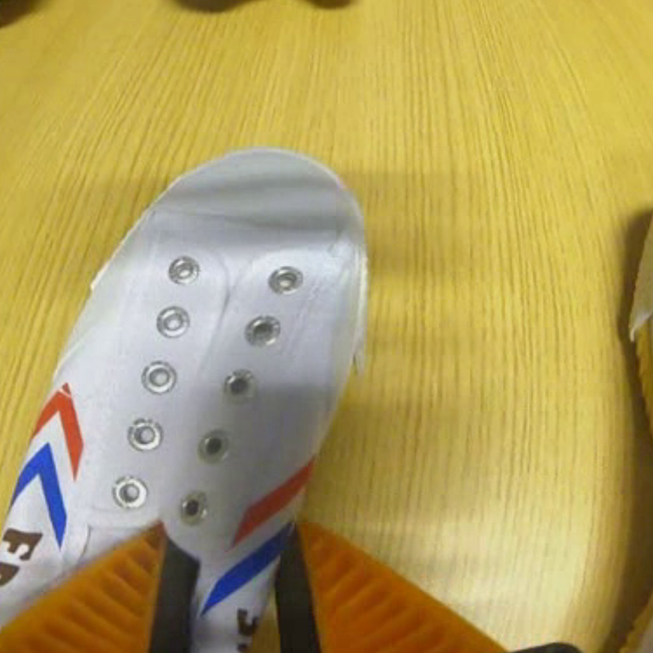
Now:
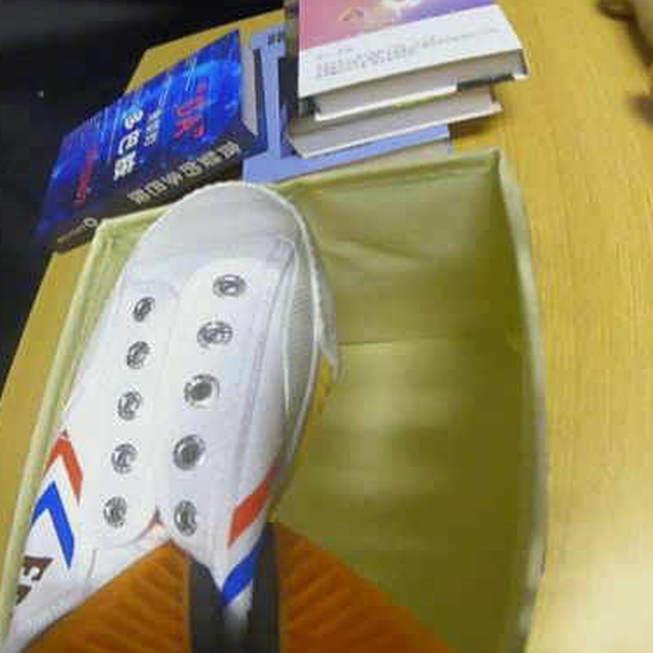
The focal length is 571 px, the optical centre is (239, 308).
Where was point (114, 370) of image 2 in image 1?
moved
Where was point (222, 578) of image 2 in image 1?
on the gripper
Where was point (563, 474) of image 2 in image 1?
out of view
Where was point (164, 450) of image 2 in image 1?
moved
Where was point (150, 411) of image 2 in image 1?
moved
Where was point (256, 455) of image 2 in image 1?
moved
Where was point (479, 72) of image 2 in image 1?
out of view
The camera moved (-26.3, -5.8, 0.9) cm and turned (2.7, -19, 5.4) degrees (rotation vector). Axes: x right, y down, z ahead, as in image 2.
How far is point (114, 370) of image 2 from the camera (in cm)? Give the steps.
In image 1: it moved, so can't triangulate
Depth by eye ≈ 16.0 cm
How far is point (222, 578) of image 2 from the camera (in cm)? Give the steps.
In image 1: it moves with the camera, so can't triangulate
Depth by eye ≈ 11.5 cm
